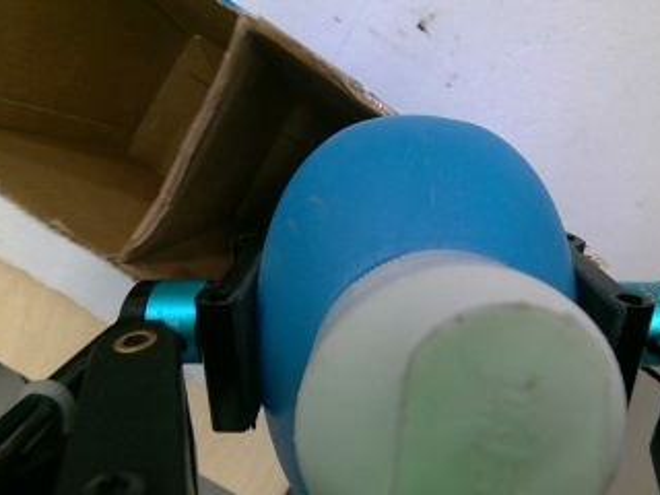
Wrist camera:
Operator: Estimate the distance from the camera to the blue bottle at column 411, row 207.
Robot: 8.2 cm
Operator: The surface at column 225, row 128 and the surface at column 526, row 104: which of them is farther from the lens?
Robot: the surface at column 526, row 104
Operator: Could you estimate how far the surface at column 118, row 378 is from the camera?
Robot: 6.7 cm
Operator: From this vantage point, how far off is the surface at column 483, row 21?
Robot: 29.3 cm
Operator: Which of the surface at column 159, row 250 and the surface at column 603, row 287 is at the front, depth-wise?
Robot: the surface at column 603, row 287
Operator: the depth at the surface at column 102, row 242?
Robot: 16.9 cm
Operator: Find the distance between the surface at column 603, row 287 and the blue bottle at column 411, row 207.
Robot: 4.2 cm
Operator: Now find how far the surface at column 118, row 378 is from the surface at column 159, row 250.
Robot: 13.0 cm
